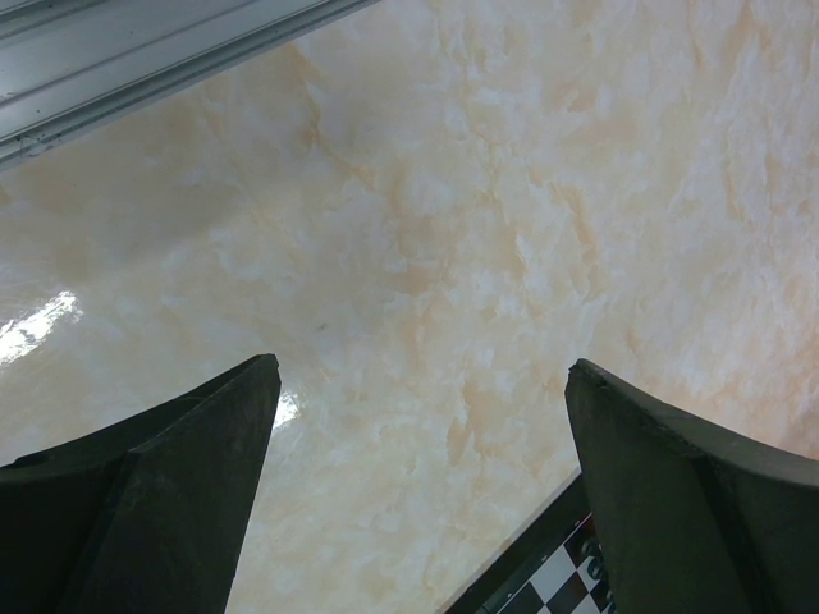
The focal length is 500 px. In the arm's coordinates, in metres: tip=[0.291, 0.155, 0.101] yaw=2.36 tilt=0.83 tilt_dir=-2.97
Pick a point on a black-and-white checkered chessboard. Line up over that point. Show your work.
Black-and-white checkered chessboard: at (561, 587)
Spot straight below the gripper: (318, 315)
Error right in the image ≈ 0.156 m
Error up in the image ≈ -0.208 m
Image right, in the arm's axes = (cos(yaw), sin(yaw)) = (cos(2.36), sin(2.36)) = (-0.710, 0.704)
Image up, in the arm's axes = (-sin(yaw), cos(yaw)) = (-0.704, -0.710)
Move = error right × image right + error up × image up = 0.156 × (-0.710, 0.704) + (-0.208) × (-0.704, -0.710) = (0.036, 0.258) m
New position = tip + move = (0.291, 0.155) + (0.036, 0.258) = (0.327, 0.413) m
Length of the move = √(0.036² + 0.258²) = 0.260 m
Lined up before the move (within 0.02 m)? 0.260 ≥ 0.02, so no
